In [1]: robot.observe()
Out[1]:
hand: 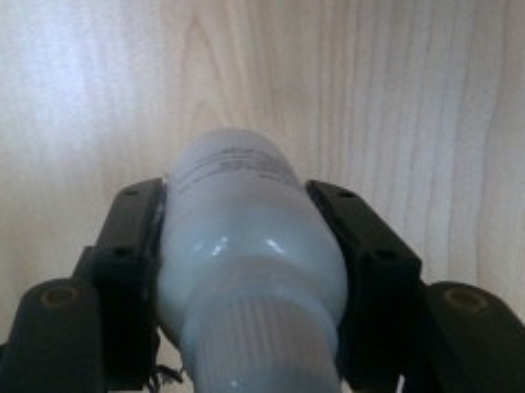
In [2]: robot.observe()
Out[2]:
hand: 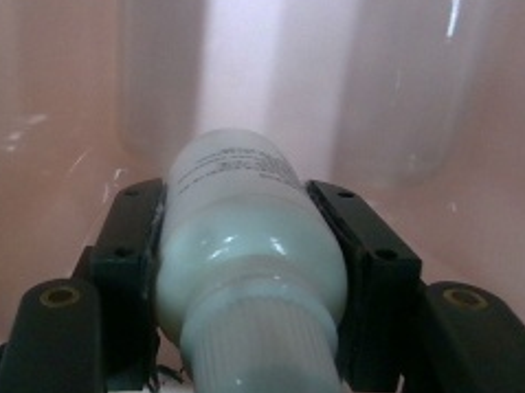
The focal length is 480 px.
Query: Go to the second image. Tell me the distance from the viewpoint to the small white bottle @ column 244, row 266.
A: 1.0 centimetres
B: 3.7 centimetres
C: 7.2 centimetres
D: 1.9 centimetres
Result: C
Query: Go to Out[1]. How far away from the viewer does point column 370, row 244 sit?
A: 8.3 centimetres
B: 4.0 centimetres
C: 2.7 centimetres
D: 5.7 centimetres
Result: A
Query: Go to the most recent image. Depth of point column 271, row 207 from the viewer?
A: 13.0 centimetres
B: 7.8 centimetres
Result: B
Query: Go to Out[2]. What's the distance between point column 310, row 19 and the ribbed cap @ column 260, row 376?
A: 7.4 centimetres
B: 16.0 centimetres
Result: B
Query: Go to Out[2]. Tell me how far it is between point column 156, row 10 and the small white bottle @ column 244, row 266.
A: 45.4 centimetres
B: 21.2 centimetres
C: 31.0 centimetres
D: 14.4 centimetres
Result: D
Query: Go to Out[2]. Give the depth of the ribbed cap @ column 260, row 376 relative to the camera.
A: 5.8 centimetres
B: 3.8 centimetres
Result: A
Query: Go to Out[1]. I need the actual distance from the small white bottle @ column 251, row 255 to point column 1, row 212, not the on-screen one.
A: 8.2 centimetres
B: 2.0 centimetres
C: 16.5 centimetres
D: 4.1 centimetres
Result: C
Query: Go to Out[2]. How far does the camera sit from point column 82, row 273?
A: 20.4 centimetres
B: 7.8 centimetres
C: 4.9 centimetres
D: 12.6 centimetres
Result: B
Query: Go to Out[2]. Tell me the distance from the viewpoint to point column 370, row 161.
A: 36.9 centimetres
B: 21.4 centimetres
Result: B
